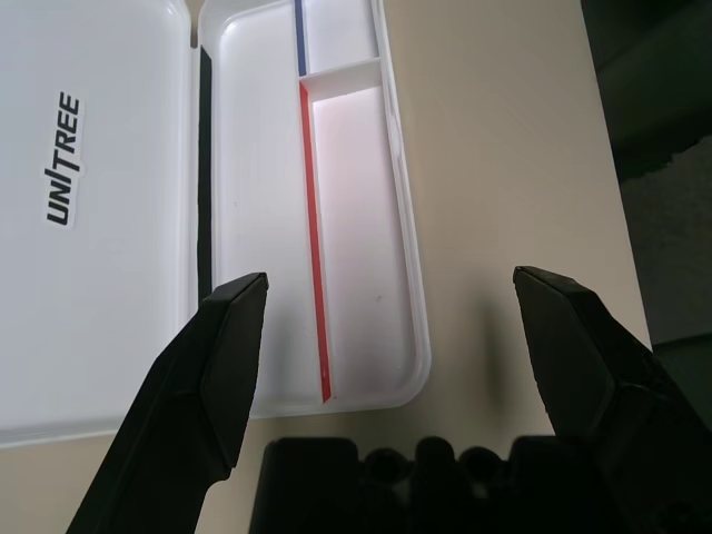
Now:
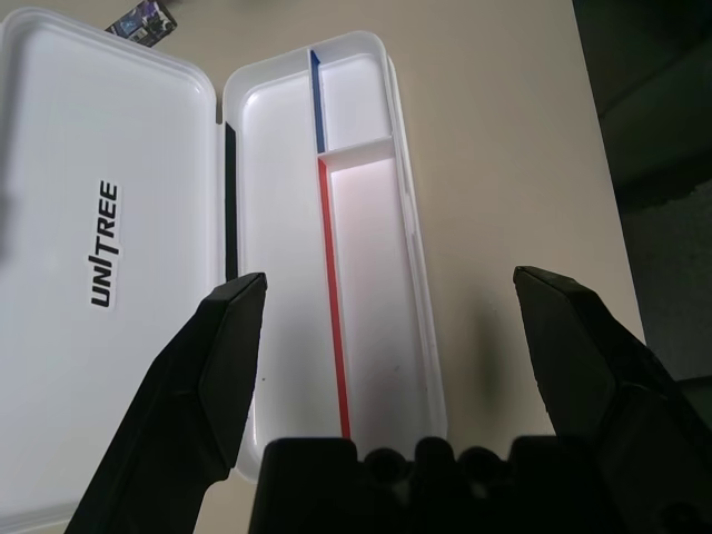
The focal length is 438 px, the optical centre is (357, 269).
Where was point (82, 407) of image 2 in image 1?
[35, 329]
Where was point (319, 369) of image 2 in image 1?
[297, 302]
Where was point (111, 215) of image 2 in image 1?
[72, 129]
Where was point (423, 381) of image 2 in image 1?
[406, 312]
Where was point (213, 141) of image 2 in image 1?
[186, 66]
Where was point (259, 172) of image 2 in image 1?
[237, 102]
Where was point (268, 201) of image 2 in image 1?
[246, 131]
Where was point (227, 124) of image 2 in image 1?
[202, 48]
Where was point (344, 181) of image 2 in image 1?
[327, 114]
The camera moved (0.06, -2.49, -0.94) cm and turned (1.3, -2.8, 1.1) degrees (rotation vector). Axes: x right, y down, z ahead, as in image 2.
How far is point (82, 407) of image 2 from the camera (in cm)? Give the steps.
In image 1: (35, 329)
Lens distortion: small
Corrected for the turn = (35, 329) rotated by (-1.3, 2.8, -1.1) degrees = (67, 343)
Parallax in y = 343 − 407 = -64 px
Pixels from centre = 343 − 269 = 74 px
Depth = (focal length × move down − pixels from centre × move ahead) ÷ parallax = (438 × (-2.49) − 74 × (-0.94)) ÷ (-64) = (-1090.62 − (-69.56)) ÷ (-64) = -1021.06 ÷ (-64) = 16.0 cm
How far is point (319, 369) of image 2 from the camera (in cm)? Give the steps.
In image 1: (297, 302)
Lens distortion: small
Corrected for the turn = (297, 302) rotated by (-1.3, 2.8, -1.1) degrees = (319, 313)
Parallax in y = 313 − 369 = -56 px
Pixels from centre = 313 − 269 = 44 px
Depth = (focal length × move down − pixels from centre × move ahead) ÷ parallax = (438 × (-2.49) − 44 × (-0.94)) ÷ (-56) = (-1090.62 − (-41.36)) ÷ (-56) = -1049.26 ÷ (-56) = 18.7 cm
